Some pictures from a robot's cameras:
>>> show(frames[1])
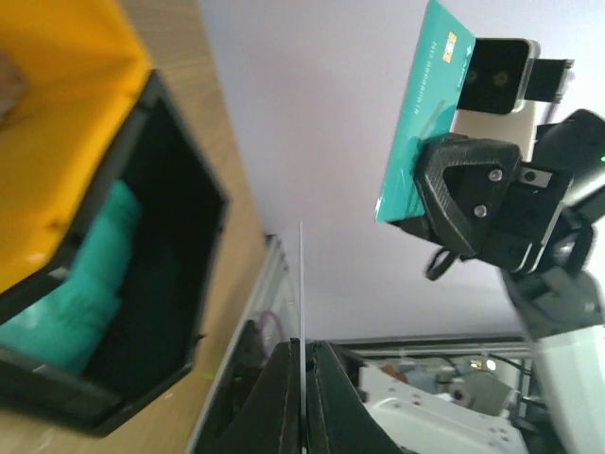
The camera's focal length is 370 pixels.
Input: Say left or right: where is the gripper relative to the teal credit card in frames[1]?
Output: Left.
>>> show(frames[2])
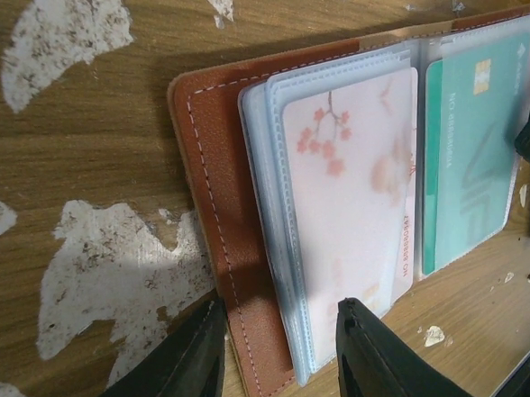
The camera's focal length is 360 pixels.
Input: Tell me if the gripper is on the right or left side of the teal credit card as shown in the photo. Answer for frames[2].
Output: Left.
